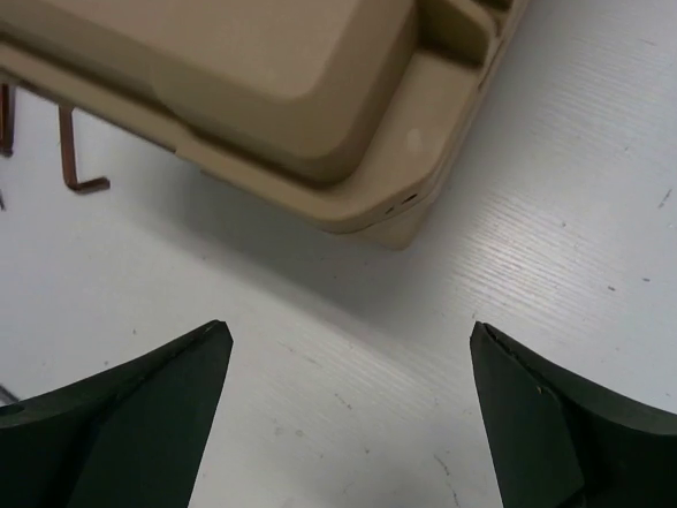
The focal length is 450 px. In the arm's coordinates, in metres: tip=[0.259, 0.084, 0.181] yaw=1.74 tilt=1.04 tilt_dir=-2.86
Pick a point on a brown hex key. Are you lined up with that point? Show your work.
Brown hex key: at (100, 183)
Going straight down, the gripper lands at: (406, 341)
Offset right in the picture ≈ -0.258 m
Offset up in the picture ≈ 0.131 m
Picture right, in the arm's axes = (cos(yaw), sin(yaw)) = (cos(1.74), sin(1.74)) = (-0.168, 0.986)
Picture up, in the arm's axes = (-sin(yaw), cos(yaw)) = (-0.986, -0.168)
Move = offset right * picture right + offset up * picture up = -0.258 * (-0.168, 0.986) + 0.131 * (-0.986, -0.168) = (-0.086, -0.276) m
Goal = tip + move = (0.259, 0.084) + (-0.086, -0.276) = (0.173, -0.192) m
Distance to move = sqrt((-0.086)^2 + (-0.276)^2) = 0.289 m
Lined up (within 0.02 m)? 0.289 >= 0.02, so no
